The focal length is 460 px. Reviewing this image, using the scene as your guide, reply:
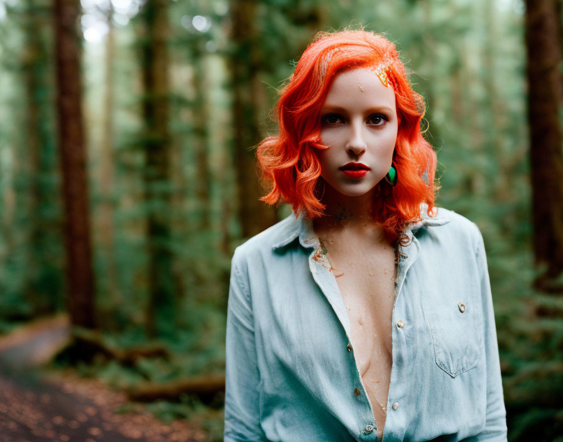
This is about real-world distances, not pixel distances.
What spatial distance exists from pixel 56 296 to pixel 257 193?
502 inches

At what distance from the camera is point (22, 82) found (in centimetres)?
1767

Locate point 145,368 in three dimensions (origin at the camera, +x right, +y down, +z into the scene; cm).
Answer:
(-220, 239, 750)

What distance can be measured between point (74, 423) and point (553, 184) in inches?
244

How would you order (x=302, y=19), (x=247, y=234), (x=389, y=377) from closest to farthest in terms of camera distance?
1. (x=389, y=377)
2. (x=302, y=19)
3. (x=247, y=234)

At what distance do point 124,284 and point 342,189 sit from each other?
15892mm

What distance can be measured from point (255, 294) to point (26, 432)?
12.7 ft

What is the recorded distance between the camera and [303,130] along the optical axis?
1.68 meters

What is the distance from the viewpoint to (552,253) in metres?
5.77

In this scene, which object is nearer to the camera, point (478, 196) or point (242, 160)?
point (242, 160)

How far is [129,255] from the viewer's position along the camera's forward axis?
49.9 ft

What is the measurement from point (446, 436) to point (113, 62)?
55.2 feet

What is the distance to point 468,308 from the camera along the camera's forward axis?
1.70 m

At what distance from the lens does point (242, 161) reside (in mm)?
7656

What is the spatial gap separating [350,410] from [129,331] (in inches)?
548

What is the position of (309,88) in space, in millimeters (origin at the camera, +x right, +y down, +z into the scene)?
(98, -465, 1631)

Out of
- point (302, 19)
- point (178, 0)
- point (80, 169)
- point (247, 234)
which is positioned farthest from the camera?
point (178, 0)

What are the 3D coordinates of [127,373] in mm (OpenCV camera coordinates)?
(-2641, 2608, 7938)

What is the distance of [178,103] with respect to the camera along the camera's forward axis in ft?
33.5

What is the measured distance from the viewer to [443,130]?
5395mm

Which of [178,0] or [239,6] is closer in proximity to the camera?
[239,6]

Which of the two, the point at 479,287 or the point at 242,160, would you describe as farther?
the point at 242,160

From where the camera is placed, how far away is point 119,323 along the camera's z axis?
49.7 feet
